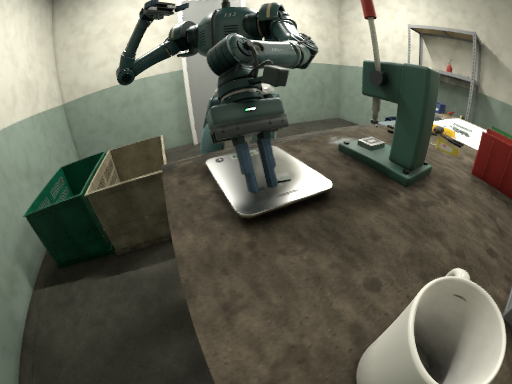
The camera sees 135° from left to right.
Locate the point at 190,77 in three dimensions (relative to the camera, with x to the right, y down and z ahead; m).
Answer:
(-0.836, -1.461, 2.414)

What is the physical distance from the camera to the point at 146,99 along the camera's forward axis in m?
2.390

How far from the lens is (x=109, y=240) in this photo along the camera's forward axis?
1233 mm

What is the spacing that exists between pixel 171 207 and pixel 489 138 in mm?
743

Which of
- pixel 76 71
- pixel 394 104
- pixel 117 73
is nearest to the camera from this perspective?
pixel 117 73

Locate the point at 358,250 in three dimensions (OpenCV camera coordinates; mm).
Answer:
(126, 72, 240)

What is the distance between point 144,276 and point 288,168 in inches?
43.58

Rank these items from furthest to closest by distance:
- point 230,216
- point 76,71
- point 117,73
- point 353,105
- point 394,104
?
point 353,105
point 394,104
point 76,71
point 117,73
point 230,216

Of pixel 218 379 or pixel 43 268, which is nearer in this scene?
pixel 218 379

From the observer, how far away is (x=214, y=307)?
7.52 inches

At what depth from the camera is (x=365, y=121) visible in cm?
330.4

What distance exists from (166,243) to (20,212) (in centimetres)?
127.5

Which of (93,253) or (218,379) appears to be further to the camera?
(93,253)

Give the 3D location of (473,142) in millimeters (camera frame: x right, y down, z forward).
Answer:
(998, -227, 615)

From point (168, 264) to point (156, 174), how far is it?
0.524 meters

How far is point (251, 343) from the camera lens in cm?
15.8

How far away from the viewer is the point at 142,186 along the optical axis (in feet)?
3.596

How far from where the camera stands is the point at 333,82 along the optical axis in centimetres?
343.9

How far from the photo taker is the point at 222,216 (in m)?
0.315

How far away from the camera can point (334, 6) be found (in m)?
2.658

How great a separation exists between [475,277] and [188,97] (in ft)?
9.664

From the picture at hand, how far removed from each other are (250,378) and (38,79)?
112.84 inches

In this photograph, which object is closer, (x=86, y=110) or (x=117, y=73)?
(x=117, y=73)
